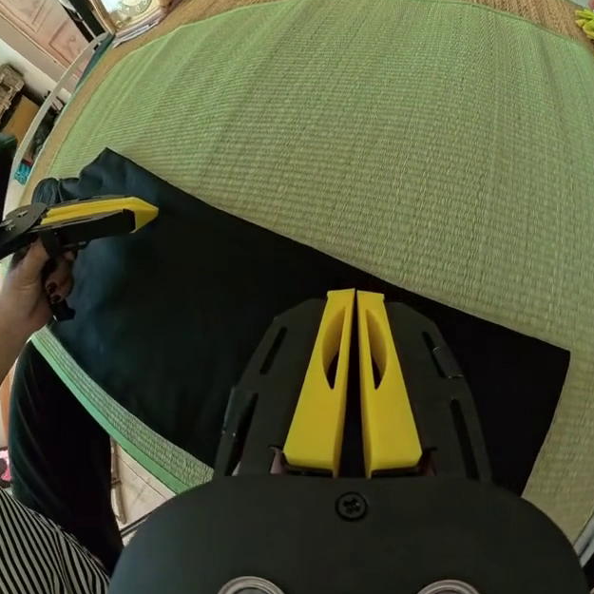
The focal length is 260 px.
- Compute the depth of the surface at <167, 93> in camera coordinates. (in mm) Digits only.
= 369
- Give the depth of the surface at <209, 134> relative to the camera. (in mm) Digits only.
= 305
- Looking at this photo, what's the depth of the surface at <501, 405> in mm? Digits only.
= 156
- farther from camera: the surface at <179, 163> or the surface at <241, 270>?
= surface at <179, 163>
- What's the distance to the surface at <558, 273> from the camera position in mm? Digits only.
= 158
- Tell me how far into the scene the surface at <458, 210> sits, measured from the camera. (in mm) Digits only.
= 197
